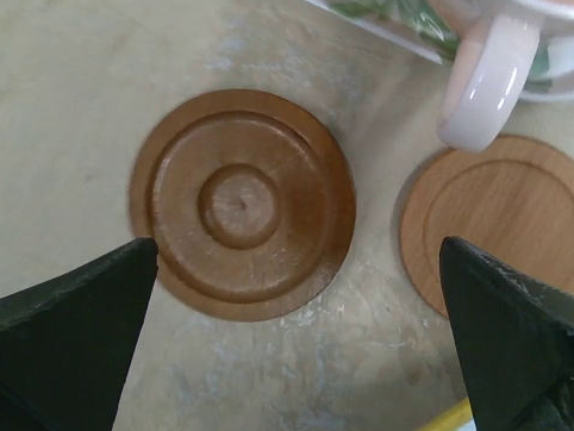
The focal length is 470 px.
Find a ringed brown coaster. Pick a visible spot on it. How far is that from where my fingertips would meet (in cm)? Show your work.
Where the fingertips would meet: pixel (296, 251), depth ≈ 14.8 cm
Ringed brown coaster: pixel (241, 189), depth ≈ 21.9 cm
Ahead = object depth - fingertip depth = 21.9 - 14.8 = 7.1 cm
Right of the fingertips ≈ -3.0 cm
Down from the fingertips ≈ -1.7 cm
Distance = sqrt(ahead^2 + right^2 + down^2) = sqrt(7.1^2 + (-3.0)^2 + (-1.7)^2) = 7.9 cm
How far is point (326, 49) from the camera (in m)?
0.216
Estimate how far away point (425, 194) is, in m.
0.209
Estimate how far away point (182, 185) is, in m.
0.220
